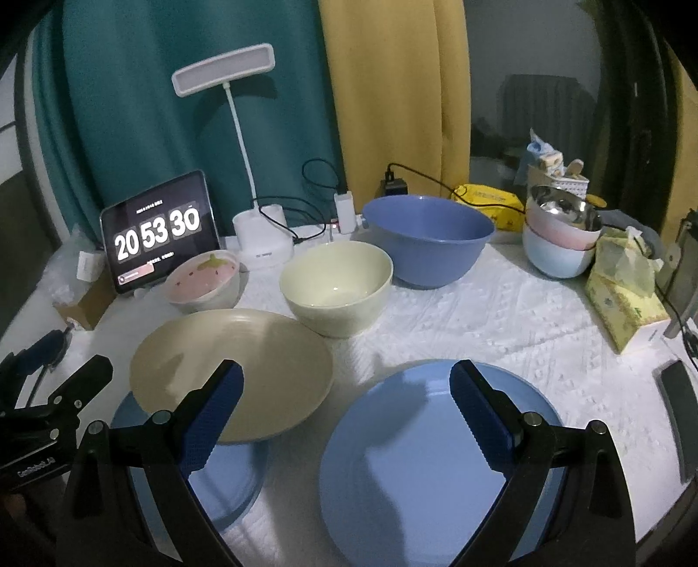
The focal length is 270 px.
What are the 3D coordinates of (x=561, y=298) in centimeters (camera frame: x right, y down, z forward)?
(28.2, 1.8, 26.7)

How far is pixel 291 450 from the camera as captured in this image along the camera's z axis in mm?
191

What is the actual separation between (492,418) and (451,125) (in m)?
0.436

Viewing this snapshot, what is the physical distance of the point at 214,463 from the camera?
17.4cm

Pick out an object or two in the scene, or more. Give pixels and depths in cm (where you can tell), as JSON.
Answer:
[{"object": "small blue plate", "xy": [227, 476], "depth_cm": 16.5}, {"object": "larger blue plate", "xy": [436, 462], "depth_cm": 16.1}, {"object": "cream bowl", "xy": [336, 286], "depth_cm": 33.6}, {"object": "tissue pack", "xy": [624, 292]}, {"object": "phone", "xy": [681, 410]}, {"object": "pink strawberry bowl", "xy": [203, 281], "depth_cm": 37.0}]

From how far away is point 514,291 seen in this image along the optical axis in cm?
29.7

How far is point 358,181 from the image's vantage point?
434mm

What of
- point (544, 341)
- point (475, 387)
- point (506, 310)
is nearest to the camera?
point (475, 387)

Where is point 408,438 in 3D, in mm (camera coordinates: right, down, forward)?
(49, 120, 180)

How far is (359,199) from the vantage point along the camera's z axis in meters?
0.458

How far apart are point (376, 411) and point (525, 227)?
30.1 cm

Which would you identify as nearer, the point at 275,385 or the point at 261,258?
the point at 275,385

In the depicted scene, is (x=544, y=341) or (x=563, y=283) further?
(x=563, y=283)

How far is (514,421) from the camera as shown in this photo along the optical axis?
0.063m

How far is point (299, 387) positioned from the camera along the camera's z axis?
0.742 feet

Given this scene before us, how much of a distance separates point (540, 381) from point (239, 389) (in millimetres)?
255

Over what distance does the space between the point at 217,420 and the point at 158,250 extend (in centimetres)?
45.0

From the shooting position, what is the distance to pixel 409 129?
14.39 inches
